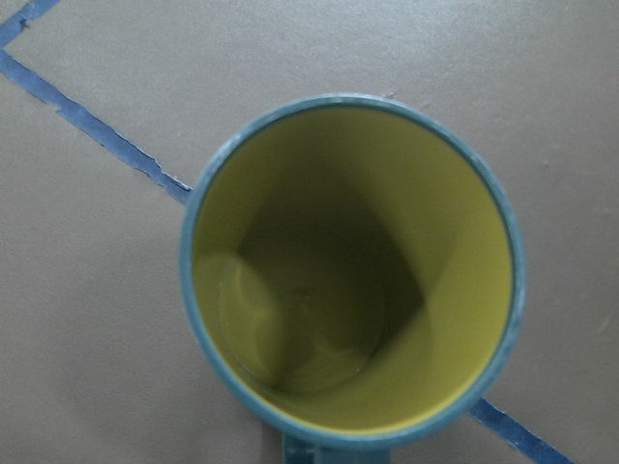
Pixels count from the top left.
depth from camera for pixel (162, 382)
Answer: 177 millimeters
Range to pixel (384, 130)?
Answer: 124 millimeters
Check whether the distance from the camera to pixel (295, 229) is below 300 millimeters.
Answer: yes
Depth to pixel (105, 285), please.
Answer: 185 millimeters
